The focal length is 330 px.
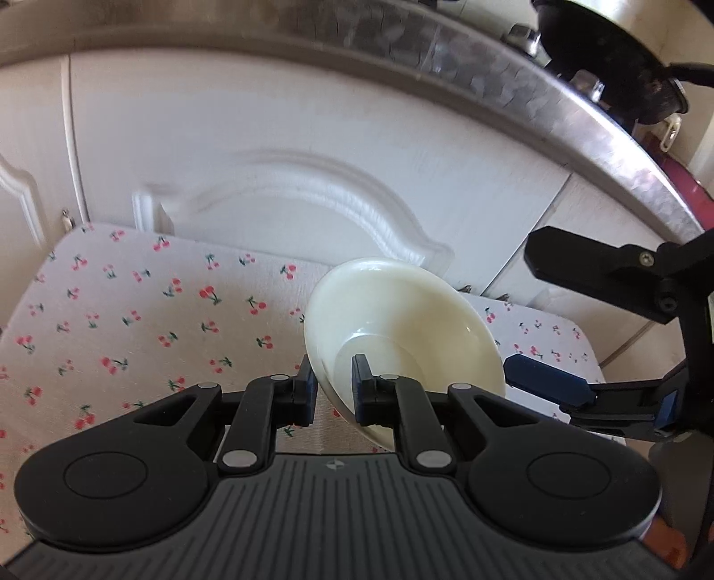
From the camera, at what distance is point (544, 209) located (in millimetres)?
233

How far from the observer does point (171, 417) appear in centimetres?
7.4

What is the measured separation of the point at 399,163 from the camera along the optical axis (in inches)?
8.27

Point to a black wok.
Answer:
[616,58]

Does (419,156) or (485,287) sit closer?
(419,156)

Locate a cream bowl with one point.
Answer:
(402, 321)

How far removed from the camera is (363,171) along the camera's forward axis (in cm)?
21.4

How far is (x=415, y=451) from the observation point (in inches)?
2.47

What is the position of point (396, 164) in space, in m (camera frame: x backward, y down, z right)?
(-0.211, -0.084, 0.033)

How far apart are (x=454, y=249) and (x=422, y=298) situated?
0.105 meters

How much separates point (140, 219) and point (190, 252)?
0.061m

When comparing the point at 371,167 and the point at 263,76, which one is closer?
the point at 263,76

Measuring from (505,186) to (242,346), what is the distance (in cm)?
21.6

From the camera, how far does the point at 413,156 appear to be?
0.206 meters

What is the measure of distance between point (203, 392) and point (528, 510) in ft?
0.279

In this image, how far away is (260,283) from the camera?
0.226 metres

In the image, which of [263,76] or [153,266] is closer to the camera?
[263,76]

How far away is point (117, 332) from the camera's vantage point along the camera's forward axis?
0.542 feet

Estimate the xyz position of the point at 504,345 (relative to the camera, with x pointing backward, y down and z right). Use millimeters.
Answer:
(-259, 48, 134)

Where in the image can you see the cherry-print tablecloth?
(134, 321)
